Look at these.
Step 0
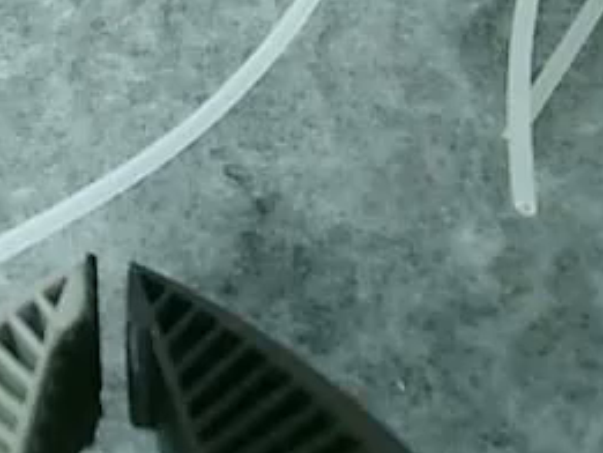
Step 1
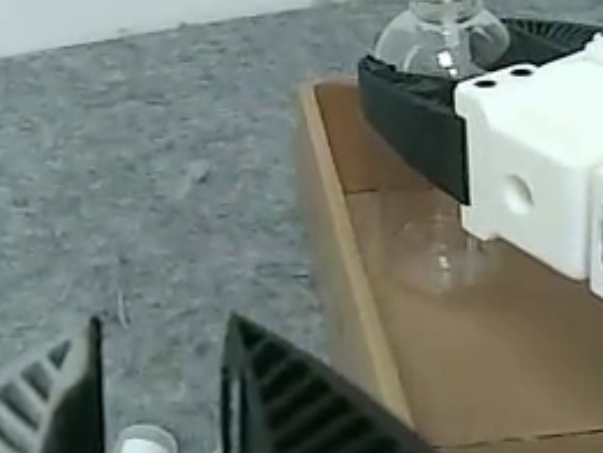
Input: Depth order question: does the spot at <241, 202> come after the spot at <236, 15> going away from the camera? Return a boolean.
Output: false
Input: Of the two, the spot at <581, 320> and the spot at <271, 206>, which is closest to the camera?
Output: spot at <581, 320>
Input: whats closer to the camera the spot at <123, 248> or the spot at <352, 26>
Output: spot at <123, 248>
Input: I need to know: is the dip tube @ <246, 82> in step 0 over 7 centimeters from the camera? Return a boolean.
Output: true
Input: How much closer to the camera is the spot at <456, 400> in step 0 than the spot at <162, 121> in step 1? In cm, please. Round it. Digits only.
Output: 37
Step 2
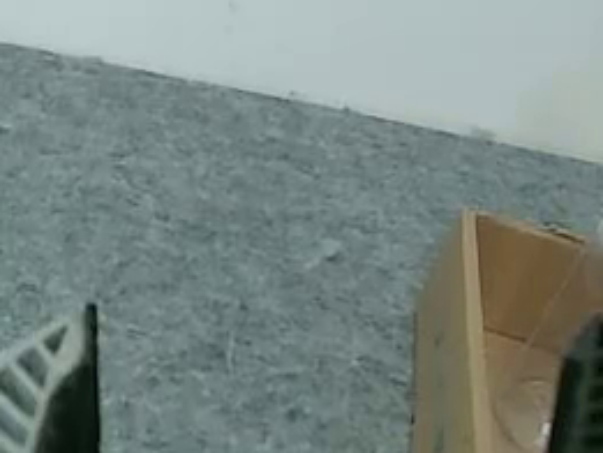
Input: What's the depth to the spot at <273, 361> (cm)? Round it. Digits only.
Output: 45
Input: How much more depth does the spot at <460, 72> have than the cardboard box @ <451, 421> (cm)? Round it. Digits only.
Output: 24
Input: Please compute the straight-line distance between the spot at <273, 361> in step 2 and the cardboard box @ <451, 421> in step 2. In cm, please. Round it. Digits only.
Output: 9
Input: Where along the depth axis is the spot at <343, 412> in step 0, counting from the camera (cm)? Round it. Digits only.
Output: 11
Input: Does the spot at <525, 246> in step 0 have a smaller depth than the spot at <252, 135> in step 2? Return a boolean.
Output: true
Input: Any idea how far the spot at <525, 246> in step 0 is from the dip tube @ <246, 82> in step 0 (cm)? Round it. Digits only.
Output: 5
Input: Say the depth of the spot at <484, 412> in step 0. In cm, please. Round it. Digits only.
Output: 16
